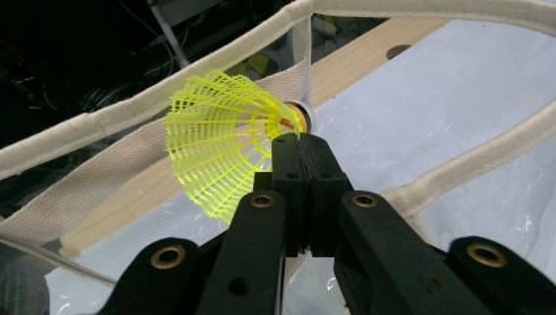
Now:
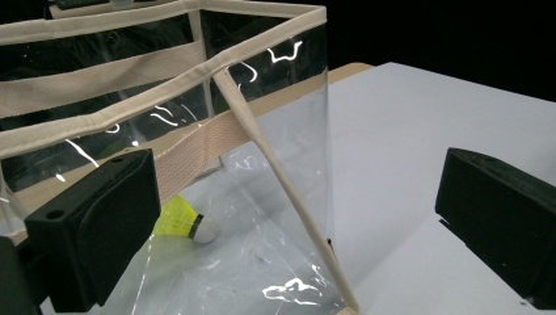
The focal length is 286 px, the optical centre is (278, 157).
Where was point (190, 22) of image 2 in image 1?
[293, 36]
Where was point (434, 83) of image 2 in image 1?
out of view
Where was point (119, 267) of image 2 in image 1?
on the gripper
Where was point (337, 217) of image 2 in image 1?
hidden
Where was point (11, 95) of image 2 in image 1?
[70, 196]
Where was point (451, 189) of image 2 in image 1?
on the gripper
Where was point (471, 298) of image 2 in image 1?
out of view
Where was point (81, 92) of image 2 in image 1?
[150, 155]
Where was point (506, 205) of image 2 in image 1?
on the gripper
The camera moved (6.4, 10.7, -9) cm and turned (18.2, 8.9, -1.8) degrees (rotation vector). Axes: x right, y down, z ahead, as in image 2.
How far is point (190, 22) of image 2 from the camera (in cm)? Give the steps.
In image 1: (293, 36)
Lens distortion: small
Corrected for the turn = (293, 36) rotated by (-18.2, -8.9, 1.8) degrees = (251, 133)
Shift in y = 133 - 22 = 111 px
Pixels from centre = 133 - 157 = -24 px
Depth = (focal length × move down - pixels from centre × move ahead) / shift = (286 × 10.7 - (-24) × (-9)) / 111 = (3060.2 - 216) / 111 = 2844.2 / 111 = 25.6 cm
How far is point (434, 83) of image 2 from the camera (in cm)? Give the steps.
In image 1: out of view, so can't triangulate
Depth by eye ≈ 56.1 cm
